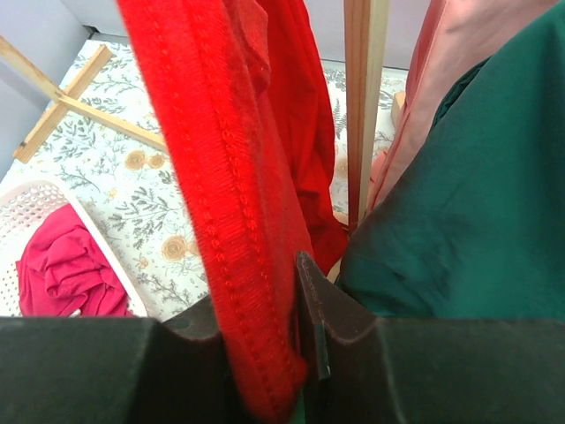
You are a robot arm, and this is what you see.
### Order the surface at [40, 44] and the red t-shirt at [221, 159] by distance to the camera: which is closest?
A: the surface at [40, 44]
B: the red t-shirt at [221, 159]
B: the red t-shirt at [221, 159]

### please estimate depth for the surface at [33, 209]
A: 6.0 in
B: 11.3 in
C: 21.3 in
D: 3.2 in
C: 21.3 in

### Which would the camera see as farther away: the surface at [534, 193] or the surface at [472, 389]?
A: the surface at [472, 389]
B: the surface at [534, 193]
B: the surface at [534, 193]

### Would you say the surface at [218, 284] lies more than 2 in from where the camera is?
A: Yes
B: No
A: Yes

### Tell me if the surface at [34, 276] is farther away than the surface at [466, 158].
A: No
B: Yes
B: Yes

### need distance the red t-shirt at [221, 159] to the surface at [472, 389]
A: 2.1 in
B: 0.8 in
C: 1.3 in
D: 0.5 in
A: 2.1 in

